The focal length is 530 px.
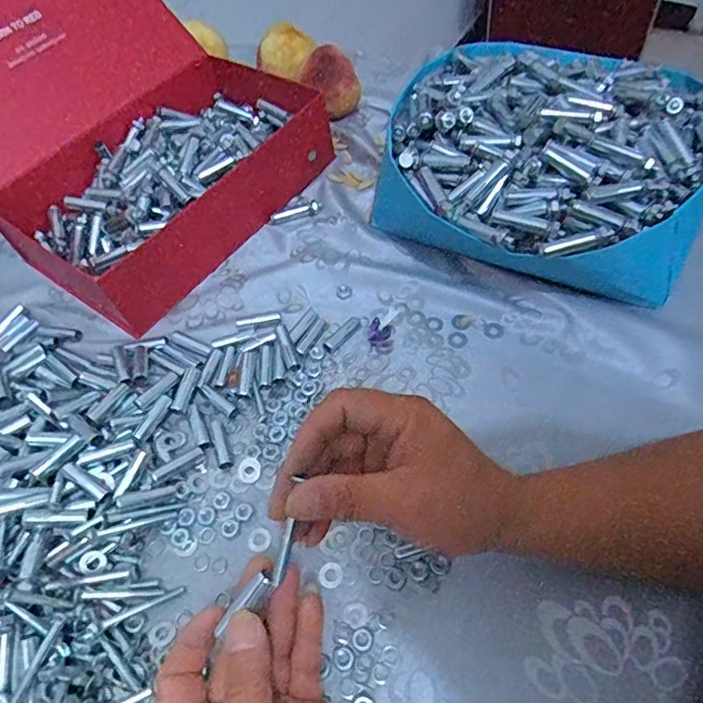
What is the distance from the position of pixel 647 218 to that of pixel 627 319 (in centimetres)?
8.9

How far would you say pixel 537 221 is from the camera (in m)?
0.394

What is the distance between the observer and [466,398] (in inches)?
16.64

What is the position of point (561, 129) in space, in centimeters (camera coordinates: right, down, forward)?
(16.4, -17.3, 40.9)

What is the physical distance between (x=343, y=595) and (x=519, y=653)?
0.115 meters

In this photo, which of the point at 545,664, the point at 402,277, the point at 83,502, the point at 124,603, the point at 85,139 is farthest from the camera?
the point at 85,139

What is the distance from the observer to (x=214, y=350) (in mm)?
463

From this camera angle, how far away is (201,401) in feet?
1.428

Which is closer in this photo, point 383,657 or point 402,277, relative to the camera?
point 383,657

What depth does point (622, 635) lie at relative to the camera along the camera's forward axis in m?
0.315

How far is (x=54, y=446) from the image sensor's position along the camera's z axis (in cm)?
40.7

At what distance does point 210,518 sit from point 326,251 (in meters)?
0.271

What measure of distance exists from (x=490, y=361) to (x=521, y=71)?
0.274 metres

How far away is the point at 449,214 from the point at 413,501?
0.814 ft

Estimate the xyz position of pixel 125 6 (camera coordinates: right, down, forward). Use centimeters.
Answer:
(-23.6, -36.0, 56.9)

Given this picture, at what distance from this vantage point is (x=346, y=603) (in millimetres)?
344

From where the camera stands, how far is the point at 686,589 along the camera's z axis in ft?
1.036

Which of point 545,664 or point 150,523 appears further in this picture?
point 150,523

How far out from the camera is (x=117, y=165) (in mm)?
544

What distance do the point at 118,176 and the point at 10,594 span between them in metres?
0.384

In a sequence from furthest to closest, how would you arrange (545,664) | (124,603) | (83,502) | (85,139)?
(85,139) > (83,502) > (124,603) > (545,664)

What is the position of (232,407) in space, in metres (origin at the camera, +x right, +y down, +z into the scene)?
(-0.096, 0.046, 0.430)
